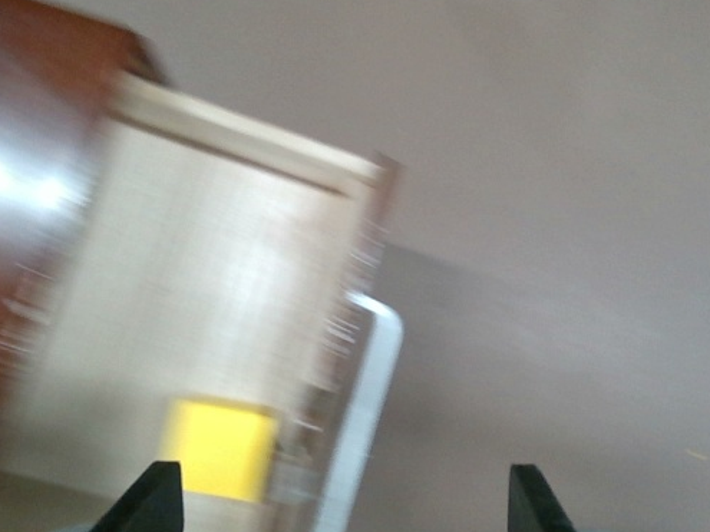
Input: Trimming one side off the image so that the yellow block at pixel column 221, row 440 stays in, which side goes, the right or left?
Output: right
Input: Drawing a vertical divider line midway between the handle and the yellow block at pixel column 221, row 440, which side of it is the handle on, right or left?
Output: right
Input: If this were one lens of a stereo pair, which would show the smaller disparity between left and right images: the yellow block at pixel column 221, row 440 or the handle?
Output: the handle
